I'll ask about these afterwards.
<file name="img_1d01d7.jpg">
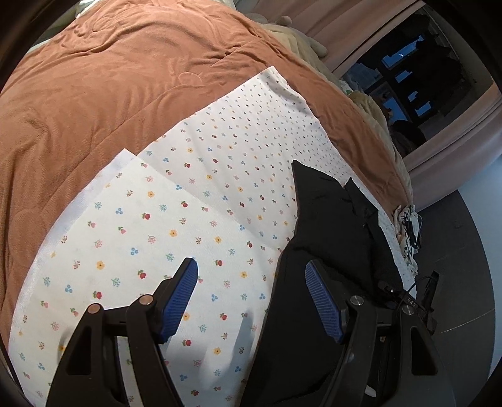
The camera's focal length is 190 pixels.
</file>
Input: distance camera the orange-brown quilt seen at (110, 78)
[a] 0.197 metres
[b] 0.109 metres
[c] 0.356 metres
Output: [a] 0.197 metres
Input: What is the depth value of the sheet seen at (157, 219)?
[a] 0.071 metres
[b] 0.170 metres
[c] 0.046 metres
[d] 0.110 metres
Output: [b] 0.170 metres
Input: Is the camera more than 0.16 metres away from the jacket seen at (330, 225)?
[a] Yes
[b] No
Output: [a] Yes
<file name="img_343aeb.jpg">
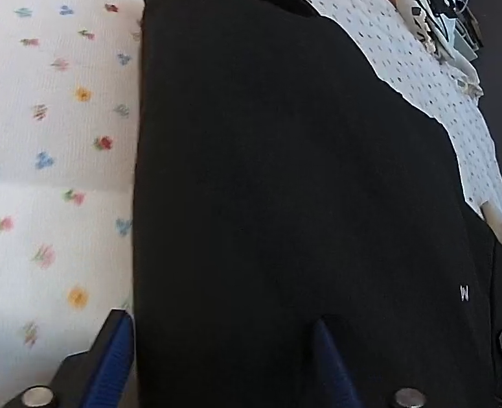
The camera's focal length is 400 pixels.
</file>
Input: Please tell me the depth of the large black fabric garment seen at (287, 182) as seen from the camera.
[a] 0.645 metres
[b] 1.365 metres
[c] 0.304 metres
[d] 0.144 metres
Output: [d] 0.144 metres
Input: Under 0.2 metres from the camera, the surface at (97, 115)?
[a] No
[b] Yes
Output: [b] Yes
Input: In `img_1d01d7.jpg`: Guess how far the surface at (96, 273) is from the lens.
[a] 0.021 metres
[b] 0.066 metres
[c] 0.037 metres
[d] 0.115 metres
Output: [d] 0.115 metres
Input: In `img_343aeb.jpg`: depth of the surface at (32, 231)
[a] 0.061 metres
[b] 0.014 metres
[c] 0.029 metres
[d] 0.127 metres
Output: [d] 0.127 metres
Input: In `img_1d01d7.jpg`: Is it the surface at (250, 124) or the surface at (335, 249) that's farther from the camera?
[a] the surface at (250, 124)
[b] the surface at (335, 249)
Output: [a] the surface at (250, 124)
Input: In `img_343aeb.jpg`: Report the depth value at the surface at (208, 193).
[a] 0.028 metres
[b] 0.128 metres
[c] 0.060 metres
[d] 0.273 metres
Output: [b] 0.128 metres
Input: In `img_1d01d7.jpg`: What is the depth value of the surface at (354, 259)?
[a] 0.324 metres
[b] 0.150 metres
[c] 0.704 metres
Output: [a] 0.324 metres
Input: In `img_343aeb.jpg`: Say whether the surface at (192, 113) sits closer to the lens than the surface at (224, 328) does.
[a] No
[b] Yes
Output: [a] No
